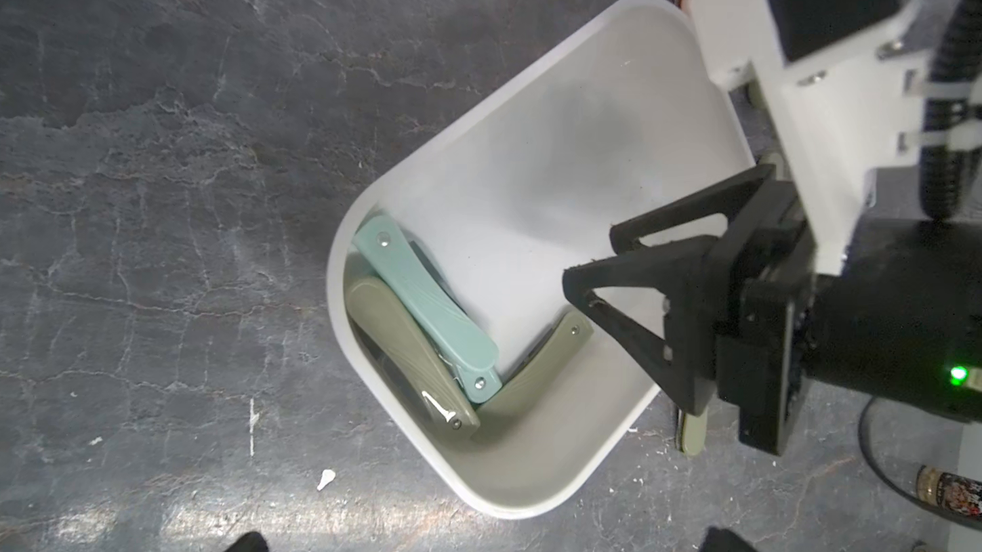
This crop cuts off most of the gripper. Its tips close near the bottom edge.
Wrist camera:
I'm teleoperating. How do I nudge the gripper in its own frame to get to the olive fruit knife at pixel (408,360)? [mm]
37 to the left, 42 down, 126 forward
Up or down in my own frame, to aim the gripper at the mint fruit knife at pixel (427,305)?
down
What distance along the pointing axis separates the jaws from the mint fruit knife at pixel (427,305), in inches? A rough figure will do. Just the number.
6
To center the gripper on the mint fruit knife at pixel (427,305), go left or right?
left
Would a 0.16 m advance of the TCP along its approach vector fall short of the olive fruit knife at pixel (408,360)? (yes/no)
no
